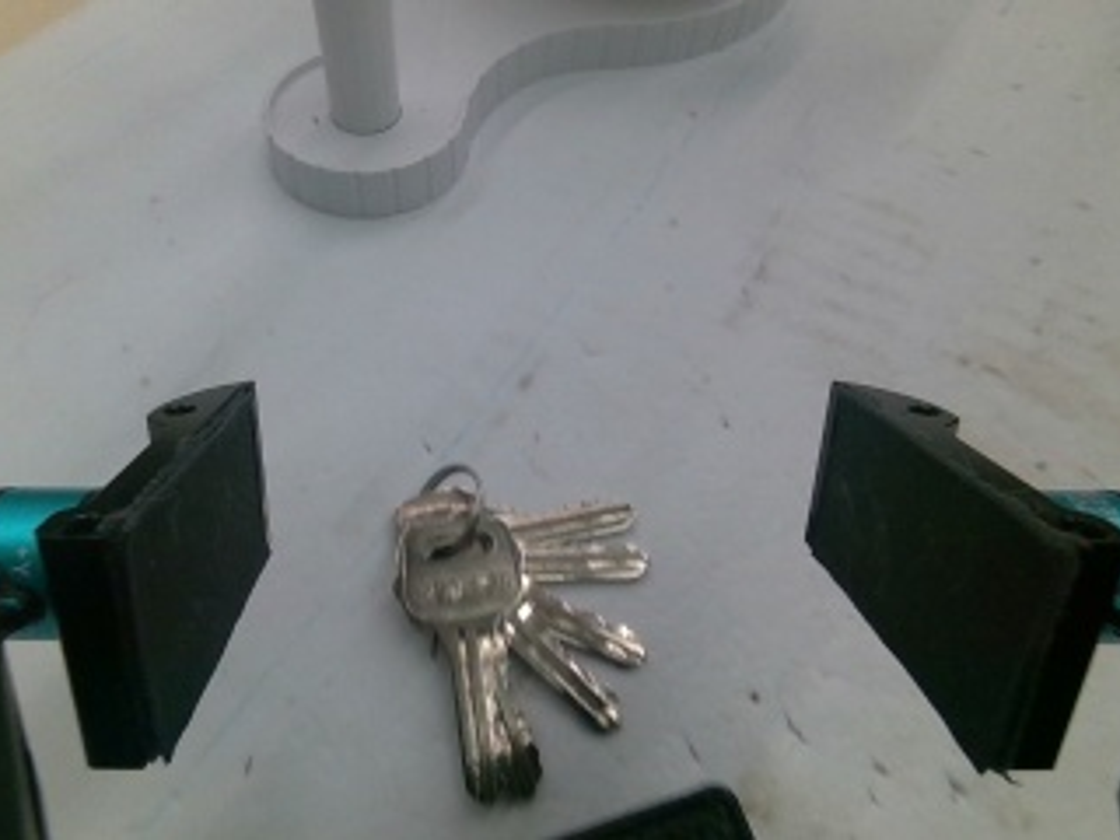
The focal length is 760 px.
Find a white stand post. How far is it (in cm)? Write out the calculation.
Location: (362, 61)
Edges: (325, 70), (395, 62)
Size in pixels = √((395 − 325)² + (70 − 62)²) = 70 px
Real size ≈ 1.9 cm
Distance = focal length × real size ÷ size in pixels = 760 × 1.9 ÷ 70 = 20.6 cm
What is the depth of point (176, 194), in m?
0.217
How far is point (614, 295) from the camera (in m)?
0.201
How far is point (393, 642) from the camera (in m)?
0.149
